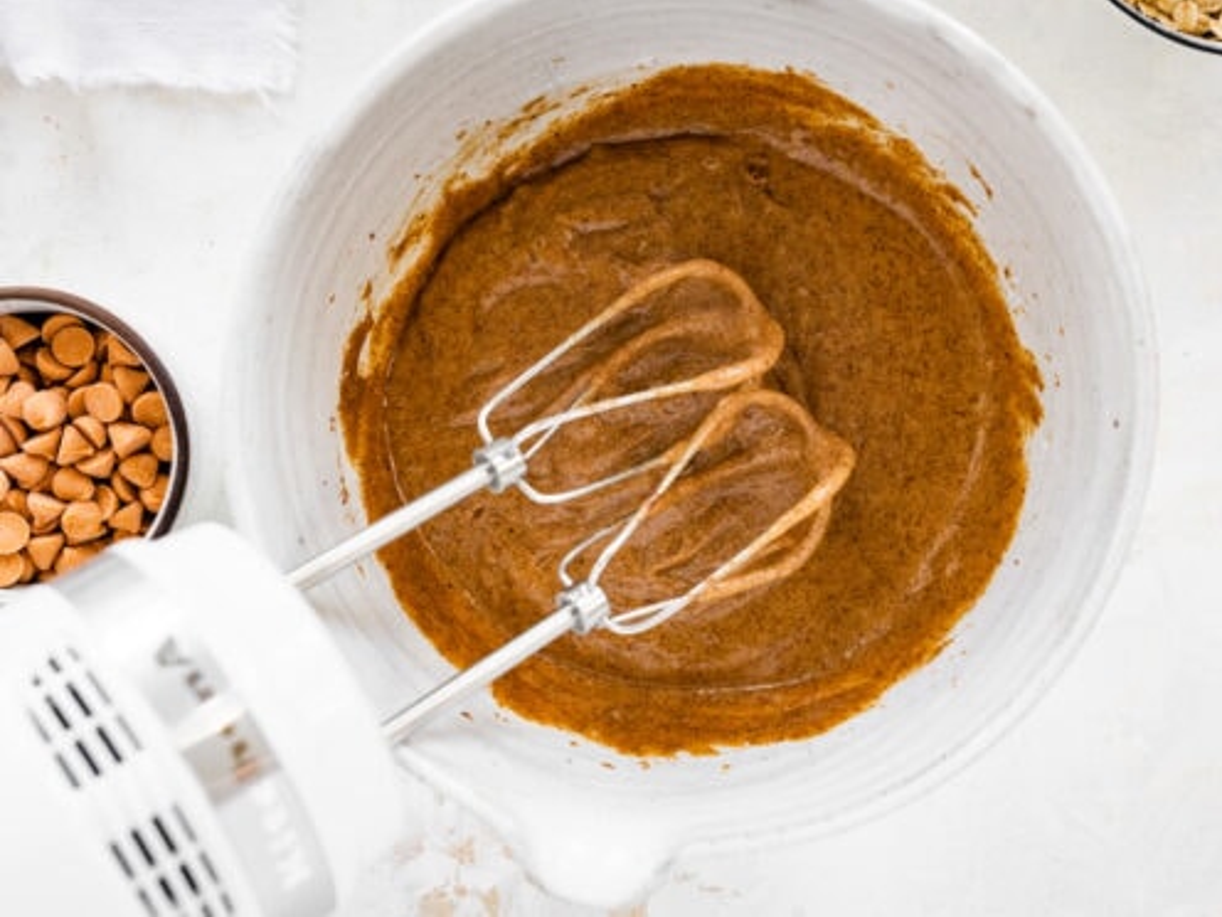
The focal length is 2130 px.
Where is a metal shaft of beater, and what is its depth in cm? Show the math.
Position in the image: (417, 511)
Edges: (291, 582), (521, 454)
Size in pixels = √((521 - 291)² + (582 - 454)²) = 263 px
Real size ≈ 6.3 cm
Depth = focal length × real size / size in pixels = 2130 × 6.3 / 263 = 51.0 cm
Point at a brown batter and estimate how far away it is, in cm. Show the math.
Position in the image: (841, 358)
Edges: (585, 733), (836, 97)
Size in pixels = √((836 - 585)² + (733 - 97)²) = 684 px
Real size ≈ 19.8 cm
Depth = focal length × real size / size in pixels = 2130 × 19.8 / 684 = 61.7 cm
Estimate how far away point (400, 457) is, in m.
0.62
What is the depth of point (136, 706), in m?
0.45
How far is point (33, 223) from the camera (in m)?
0.66
